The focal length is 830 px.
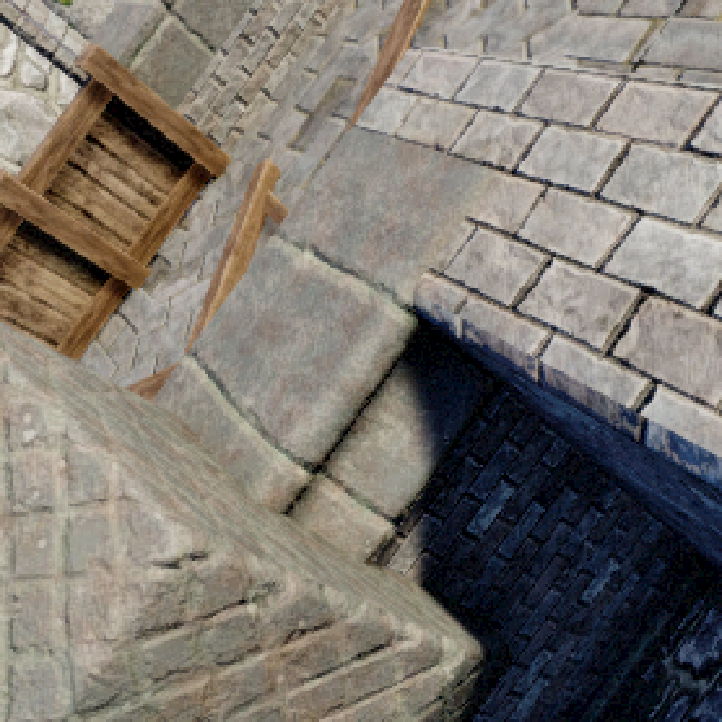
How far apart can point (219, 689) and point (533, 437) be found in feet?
5.25

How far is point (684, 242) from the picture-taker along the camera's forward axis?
209 cm

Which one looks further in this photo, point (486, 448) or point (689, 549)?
point (689, 549)

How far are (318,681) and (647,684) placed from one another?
376 cm

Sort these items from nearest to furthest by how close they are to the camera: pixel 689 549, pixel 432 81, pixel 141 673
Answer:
pixel 141 673 → pixel 432 81 → pixel 689 549

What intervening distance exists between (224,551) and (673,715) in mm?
5086

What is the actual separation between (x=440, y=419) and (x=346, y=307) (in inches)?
19.8

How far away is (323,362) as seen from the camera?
112 inches

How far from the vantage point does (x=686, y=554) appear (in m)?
4.15

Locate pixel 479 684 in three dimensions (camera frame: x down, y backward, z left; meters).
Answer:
(1.24, -3.04, -0.46)

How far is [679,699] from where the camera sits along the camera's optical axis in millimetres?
5778

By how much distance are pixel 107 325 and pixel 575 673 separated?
182 inches

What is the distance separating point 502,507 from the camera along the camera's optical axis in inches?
130

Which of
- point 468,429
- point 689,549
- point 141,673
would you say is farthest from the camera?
point 689,549

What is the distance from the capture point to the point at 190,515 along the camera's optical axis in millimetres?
2153

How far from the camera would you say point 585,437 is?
8.84 feet

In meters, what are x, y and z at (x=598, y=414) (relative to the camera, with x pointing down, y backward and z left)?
(0.14, -2.06, -0.61)

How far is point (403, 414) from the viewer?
2.90 metres

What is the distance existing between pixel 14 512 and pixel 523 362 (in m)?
1.42

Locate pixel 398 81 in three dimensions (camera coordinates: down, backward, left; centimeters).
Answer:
(-112, -351, -17)

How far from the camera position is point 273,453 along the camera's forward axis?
2782 mm

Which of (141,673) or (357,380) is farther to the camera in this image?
(357,380)

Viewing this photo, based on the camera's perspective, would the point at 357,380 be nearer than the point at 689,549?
Yes
